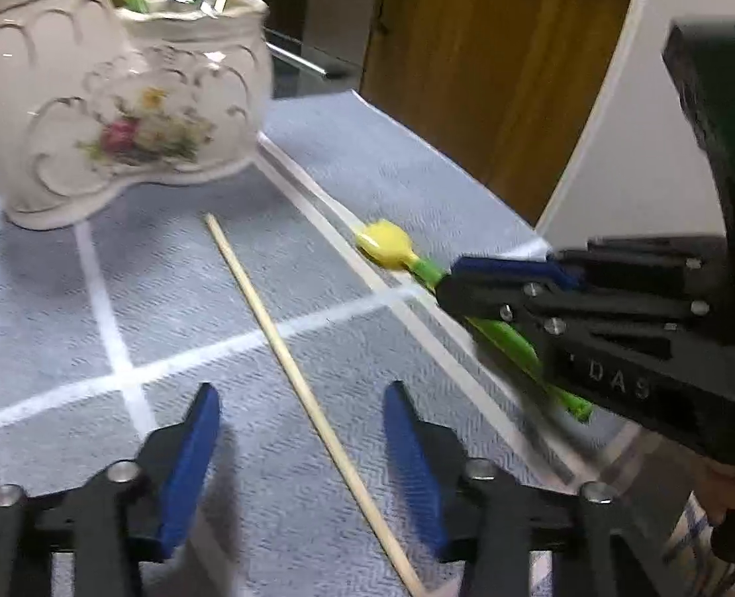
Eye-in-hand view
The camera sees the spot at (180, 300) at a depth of 15.3 cm.
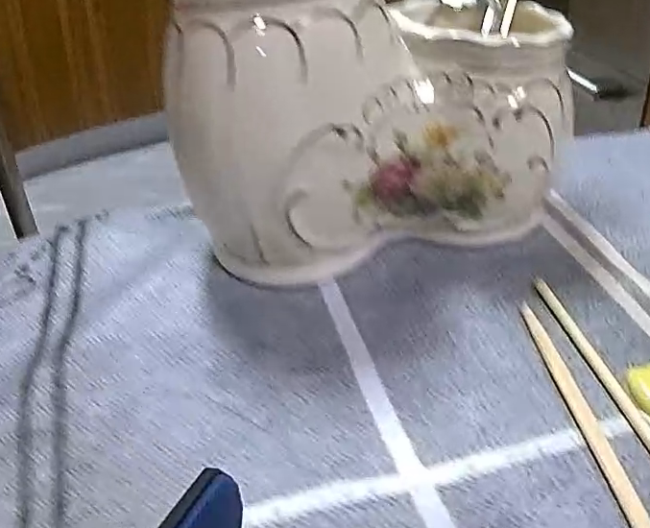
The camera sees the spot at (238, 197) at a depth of 21.5 cm.
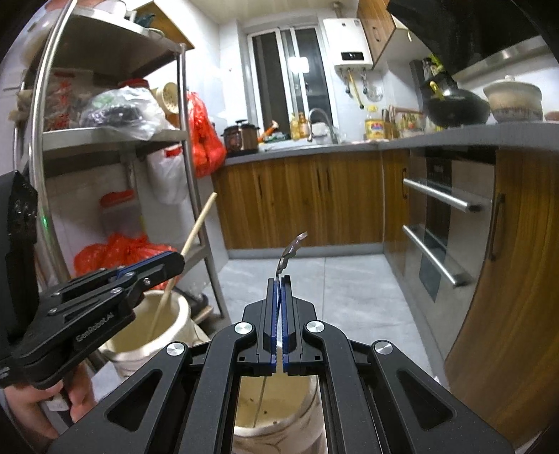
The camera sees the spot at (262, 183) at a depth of 148.7 cm.
